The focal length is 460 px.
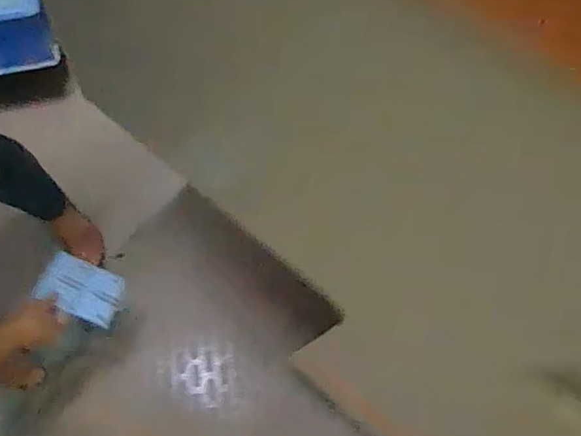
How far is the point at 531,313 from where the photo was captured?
0.55 metres

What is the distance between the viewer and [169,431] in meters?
1.00

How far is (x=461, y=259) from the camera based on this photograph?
57.4cm

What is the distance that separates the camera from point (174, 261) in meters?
1.17

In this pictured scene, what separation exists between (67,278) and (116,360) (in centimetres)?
44.2

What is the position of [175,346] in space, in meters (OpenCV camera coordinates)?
(-0.282, 0.314, 1.080)

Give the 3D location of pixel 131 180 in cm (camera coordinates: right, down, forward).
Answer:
(-43.0, -10.1, 118.2)

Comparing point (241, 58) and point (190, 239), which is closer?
point (241, 58)

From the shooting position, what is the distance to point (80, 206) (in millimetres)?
1147

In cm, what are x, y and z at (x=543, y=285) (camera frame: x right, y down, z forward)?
(26.8, 7.4, 54.4)

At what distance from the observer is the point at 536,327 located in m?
0.55

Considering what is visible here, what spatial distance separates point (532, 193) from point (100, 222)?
982 mm

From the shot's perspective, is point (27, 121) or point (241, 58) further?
point (27, 121)

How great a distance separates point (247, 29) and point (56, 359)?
945 millimetres

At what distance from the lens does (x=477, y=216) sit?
21.94 inches

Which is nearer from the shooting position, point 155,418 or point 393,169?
point 393,169

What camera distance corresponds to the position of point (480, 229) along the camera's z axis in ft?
1.83

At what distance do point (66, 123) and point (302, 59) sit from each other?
0.87m

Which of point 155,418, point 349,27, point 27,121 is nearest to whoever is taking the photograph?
point 349,27

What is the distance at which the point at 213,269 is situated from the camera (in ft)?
3.81

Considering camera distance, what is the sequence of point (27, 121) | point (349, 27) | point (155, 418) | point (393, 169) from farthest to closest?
1. point (27, 121)
2. point (155, 418)
3. point (393, 169)
4. point (349, 27)

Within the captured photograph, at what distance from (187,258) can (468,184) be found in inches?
31.04

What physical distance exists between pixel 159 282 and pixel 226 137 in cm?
69.1
